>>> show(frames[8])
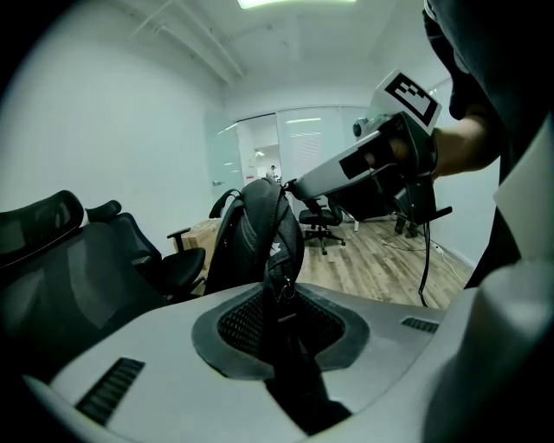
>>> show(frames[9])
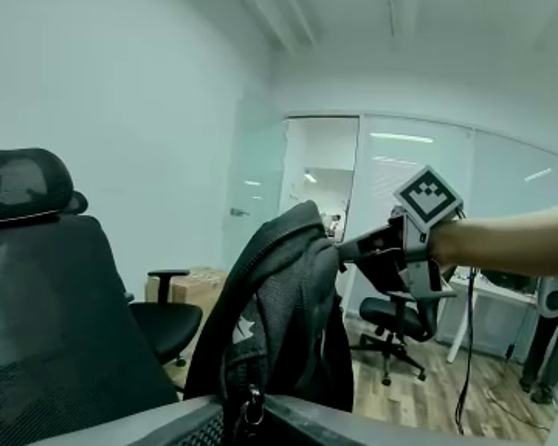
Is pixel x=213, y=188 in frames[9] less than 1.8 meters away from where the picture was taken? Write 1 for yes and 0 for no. 0
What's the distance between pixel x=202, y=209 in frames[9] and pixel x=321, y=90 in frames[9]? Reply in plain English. The actual distance between pixel x=202, y=209 in frames[9] and pixel x=321, y=90 in frames[9] is close to 2.33 meters.
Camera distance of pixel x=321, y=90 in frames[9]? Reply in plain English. Pixel x=321, y=90 in frames[9] has a depth from the camera of 3.15 meters.
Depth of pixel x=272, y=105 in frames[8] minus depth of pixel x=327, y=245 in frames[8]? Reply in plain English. The depth of pixel x=272, y=105 in frames[8] exceeds that of pixel x=327, y=245 in frames[8] by 0.45 meters.
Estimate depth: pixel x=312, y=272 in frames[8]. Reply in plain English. In camera coordinates, pixel x=312, y=272 in frames[8] has a depth of 1.34 meters.
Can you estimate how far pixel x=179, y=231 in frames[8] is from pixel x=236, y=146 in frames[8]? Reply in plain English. Pixel x=236, y=146 in frames[8] and pixel x=179, y=231 in frames[8] are 2.48 meters apart.
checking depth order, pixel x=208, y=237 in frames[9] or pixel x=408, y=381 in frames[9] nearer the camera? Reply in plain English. Looking at pixel x=208, y=237 in frames[9] and pixel x=408, y=381 in frames[9], what sits nearer the lens is pixel x=408, y=381 in frames[9].
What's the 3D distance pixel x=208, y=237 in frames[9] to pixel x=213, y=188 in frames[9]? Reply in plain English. Pixel x=208, y=237 in frames[9] and pixel x=213, y=188 in frames[9] are 0.49 meters apart.
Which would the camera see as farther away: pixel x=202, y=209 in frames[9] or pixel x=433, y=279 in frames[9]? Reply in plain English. Between pixel x=202, y=209 in frames[9] and pixel x=433, y=279 in frames[9], the greater distance from the camera belongs to pixel x=202, y=209 in frames[9].
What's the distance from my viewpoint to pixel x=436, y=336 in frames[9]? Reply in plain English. As far as I can tell, pixel x=436, y=336 in frames[9] is 2.35 meters from the camera.
